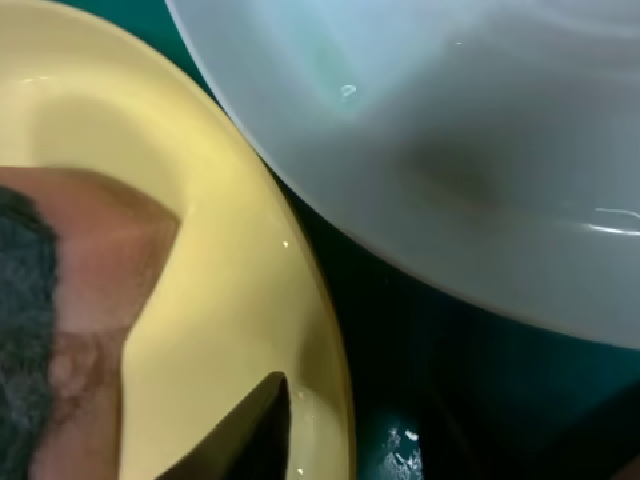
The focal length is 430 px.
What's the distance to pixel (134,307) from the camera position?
11.6 cm, roughly.
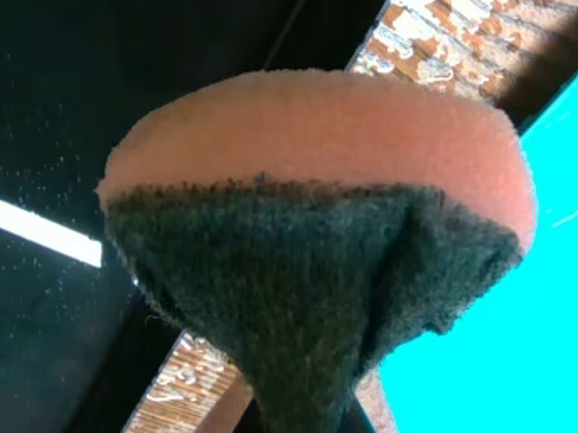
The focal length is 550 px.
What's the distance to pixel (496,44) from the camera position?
16.8 cm, roughly.
